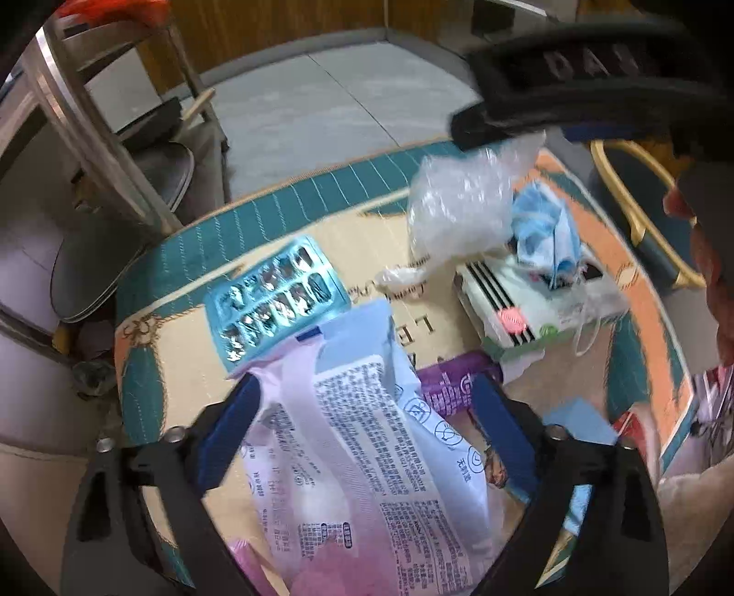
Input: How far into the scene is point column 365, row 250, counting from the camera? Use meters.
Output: 0.207m or so.
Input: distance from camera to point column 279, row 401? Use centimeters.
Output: It's 12.6cm away.
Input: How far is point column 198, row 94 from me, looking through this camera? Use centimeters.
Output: Roughly 46.0cm from the viewpoint.
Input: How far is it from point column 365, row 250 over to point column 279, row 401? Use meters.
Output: Straight line: 0.125m.
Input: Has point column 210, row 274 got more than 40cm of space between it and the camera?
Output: No.
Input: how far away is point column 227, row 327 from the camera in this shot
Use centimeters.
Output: The depth is 17.9cm.
